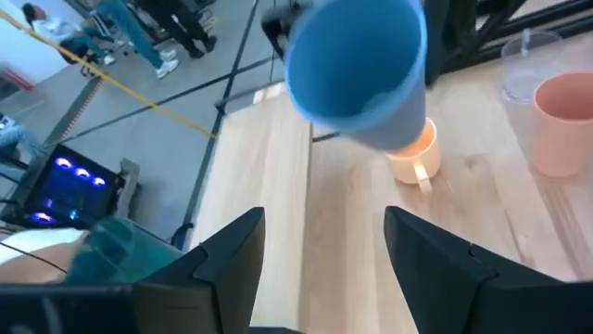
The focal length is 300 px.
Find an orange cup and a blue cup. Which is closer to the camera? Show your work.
Orange cup: at (562, 110), depth ≈ 37.4 cm
Blue cup: at (357, 50), depth ≈ 20.5 cm
Compare the depths: 20.5 < 37.4
Closer to the camera: blue cup
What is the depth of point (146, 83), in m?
3.866
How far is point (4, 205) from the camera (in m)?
1.957
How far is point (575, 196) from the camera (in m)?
0.389
